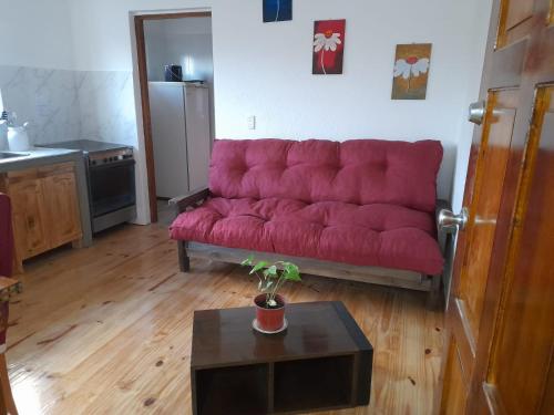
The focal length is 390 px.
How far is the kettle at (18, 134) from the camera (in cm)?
312.5
